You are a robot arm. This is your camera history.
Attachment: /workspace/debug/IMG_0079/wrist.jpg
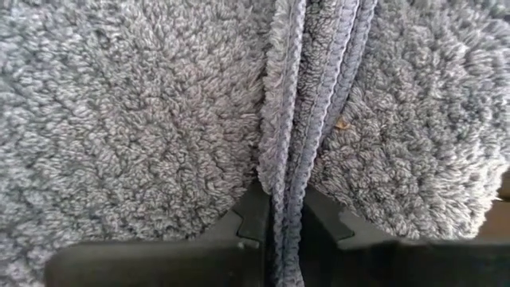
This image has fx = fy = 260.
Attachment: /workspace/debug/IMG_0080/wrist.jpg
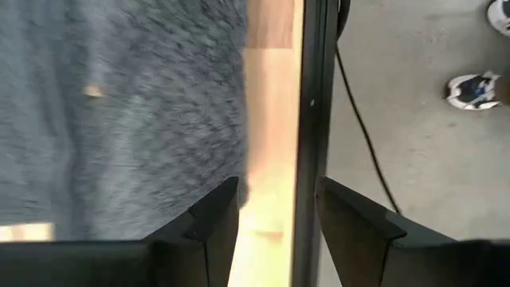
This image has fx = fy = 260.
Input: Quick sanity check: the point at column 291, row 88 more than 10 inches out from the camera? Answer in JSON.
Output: {"result": false}
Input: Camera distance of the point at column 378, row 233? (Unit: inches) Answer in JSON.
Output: {"result_in": 2.5}
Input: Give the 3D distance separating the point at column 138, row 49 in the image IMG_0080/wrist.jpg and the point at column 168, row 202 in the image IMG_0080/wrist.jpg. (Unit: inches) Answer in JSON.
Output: {"result_in": 4.2}
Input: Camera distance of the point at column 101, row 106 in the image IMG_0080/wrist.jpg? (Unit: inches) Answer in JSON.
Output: {"result_in": 6.9}
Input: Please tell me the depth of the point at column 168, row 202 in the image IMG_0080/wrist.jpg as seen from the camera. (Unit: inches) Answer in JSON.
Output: {"result_in": 7.4}
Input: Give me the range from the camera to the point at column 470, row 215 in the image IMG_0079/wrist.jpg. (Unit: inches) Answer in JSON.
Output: {"result_in": 3.7}
